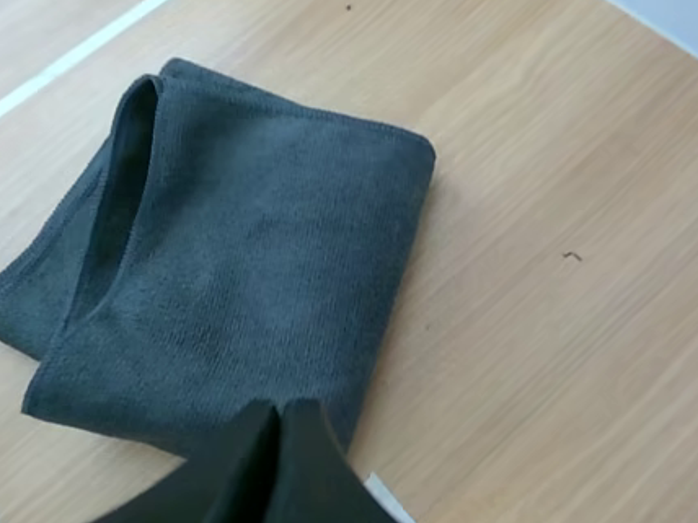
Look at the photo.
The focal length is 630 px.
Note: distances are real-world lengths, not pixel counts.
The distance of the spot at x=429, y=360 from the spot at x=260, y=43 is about 23 centimetres.
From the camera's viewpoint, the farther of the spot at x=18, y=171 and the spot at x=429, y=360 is the spot at x=18, y=171.
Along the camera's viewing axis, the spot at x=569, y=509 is 28 centimetres out.
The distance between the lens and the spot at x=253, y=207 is 31 centimetres.
